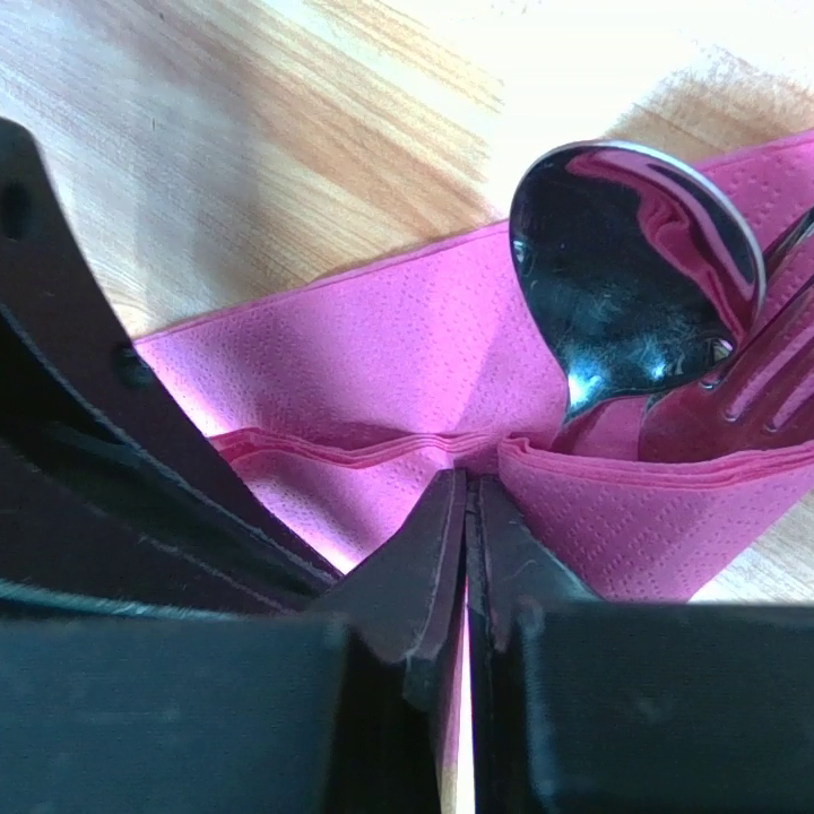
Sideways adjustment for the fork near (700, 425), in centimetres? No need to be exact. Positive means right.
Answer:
4
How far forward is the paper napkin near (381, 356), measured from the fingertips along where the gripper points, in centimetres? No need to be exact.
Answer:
2
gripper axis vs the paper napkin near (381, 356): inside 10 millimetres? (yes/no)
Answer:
no
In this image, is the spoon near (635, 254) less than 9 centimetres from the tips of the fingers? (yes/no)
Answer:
yes
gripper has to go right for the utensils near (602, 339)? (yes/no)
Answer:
yes
